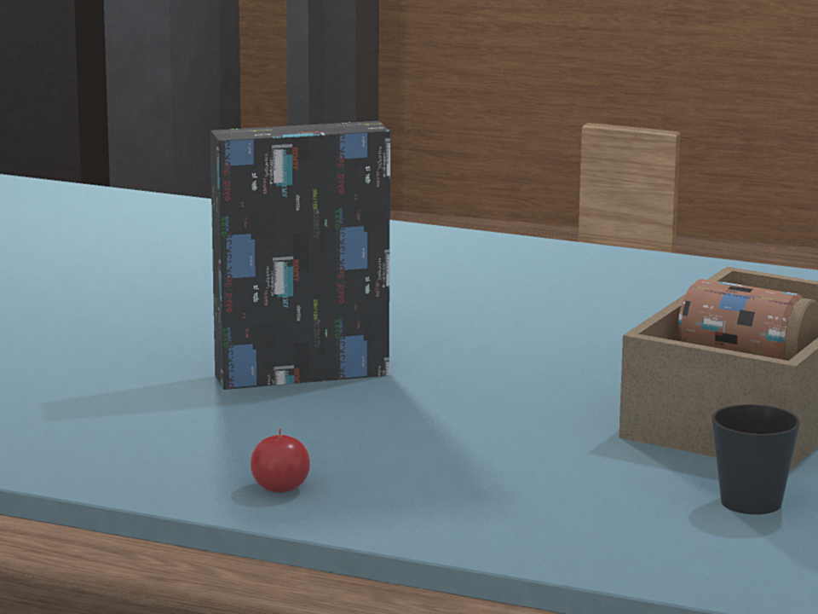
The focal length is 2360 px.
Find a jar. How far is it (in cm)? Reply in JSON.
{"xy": [747, 319], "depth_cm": 261.2}
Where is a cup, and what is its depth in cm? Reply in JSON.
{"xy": [753, 455], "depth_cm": 238.9}
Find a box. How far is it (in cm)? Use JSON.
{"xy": [301, 253], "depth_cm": 273.6}
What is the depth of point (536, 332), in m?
2.972
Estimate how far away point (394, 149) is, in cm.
581.1
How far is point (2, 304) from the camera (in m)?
3.065
